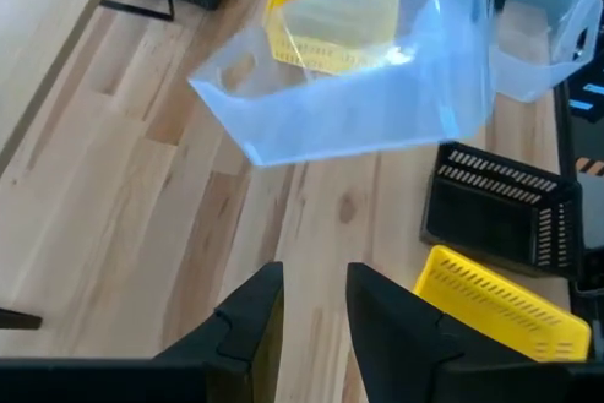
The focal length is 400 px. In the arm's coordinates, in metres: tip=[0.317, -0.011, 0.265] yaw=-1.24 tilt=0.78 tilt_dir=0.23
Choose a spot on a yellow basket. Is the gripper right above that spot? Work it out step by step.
Yellow basket: at (496, 306)
Where the gripper would land: (266, 360)
Gap right in the picture ≈ 0.227 m
Gap up in the picture ≈ 0.051 m
Picture right, in the arm's axes = (cos(yaw), sin(yaw)) = (cos(-1.24), sin(-1.24)) = (0.325, -0.946)
Picture up, in the arm's axes = (-sin(yaw), cos(yaw)) = (0.946, 0.325)
Move = gap right * picture right + gap up * picture up = 0.227 * (0.325, -0.946) + 0.051 * (0.946, 0.325) = (0.122, -0.198) m
Target = tip + move = (0.317, -0.011) + (0.122, -0.198) = (0.439, -0.209) m
Length of the move = sqrt(0.122^2 + (-0.198)^2) = 0.233 m
Lined up (within 0.02 m)? 0.233 >= 0.02, so no
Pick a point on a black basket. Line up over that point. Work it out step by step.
Black basket: at (505, 207)
Where the gripper would land: (266, 360)
Gap right in the picture ≈ 0.271 m
Gap up in the picture ≈ 0.168 m
Picture right, in the arm's axes = (cos(yaw), sin(yaw)) = (cos(-1.24), sin(-1.24)) = (0.325, -0.946)
Picture up, in the arm's axes = (-sin(yaw), cos(yaw)) = (0.946, 0.325)
Move = gap right * picture right + gap up * picture up = 0.271 * (0.325, -0.946) + 0.168 * (0.946, 0.325) = (0.247, -0.202) m
Target = tip + move = (0.317, -0.011) + (0.247, -0.202) = (0.564, -0.213) m
Length of the move = sqrt(0.247^2 + (-0.202)^2) = 0.319 m
Lined up before the move (within 0.02 m)? 0.319 >= 0.02, so no
